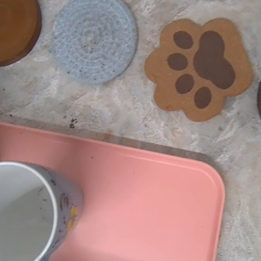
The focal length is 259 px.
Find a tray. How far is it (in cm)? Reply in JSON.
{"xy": [149, 189], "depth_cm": 30.5}
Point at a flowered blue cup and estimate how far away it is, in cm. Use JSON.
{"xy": [5, 217], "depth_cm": 25.0}
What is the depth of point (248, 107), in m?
0.313
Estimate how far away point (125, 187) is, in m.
0.306
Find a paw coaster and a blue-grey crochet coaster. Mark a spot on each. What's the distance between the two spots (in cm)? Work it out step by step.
Paw coaster: at (199, 63), depth ≈ 31.0 cm
Blue-grey crochet coaster: at (96, 37), depth ≈ 31.6 cm
Difference in the image plane ≈ 13.0 cm
Depth difference = 31.6 − 31.0 = 0.6 cm
Distance = √(difference in the image plane² + depth difference²) = √(13.0² + 0.6²) = 13.0 cm
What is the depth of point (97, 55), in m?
0.314
